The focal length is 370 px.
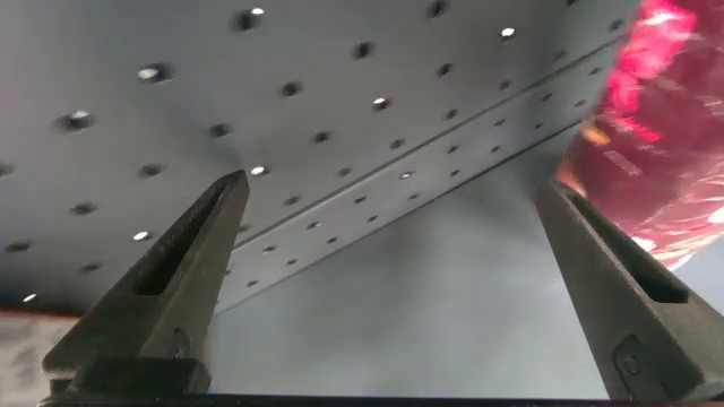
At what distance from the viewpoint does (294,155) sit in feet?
0.441

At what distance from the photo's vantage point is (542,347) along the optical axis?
0.554ft

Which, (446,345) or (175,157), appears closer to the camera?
(175,157)

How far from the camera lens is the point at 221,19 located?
0.283 feet

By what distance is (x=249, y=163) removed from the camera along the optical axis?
0.128 m

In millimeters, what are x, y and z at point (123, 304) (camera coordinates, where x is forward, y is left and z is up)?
(76, 50, -20)

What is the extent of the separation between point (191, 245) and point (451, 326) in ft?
0.434

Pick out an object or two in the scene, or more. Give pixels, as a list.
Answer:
- back can [668,124]

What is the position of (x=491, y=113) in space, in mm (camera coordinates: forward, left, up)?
(165, -57, 43)

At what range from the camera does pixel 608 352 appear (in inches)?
3.57

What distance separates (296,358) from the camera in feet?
0.622

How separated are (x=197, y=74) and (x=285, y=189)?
0.061 metres

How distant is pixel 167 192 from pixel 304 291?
0.331ft

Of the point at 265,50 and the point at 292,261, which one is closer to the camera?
the point at 265,50

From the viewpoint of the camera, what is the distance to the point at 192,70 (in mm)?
94

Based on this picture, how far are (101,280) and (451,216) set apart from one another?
16.4cm

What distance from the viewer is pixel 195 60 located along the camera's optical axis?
0.300ft

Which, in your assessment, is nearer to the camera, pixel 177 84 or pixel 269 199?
pixel 177 84
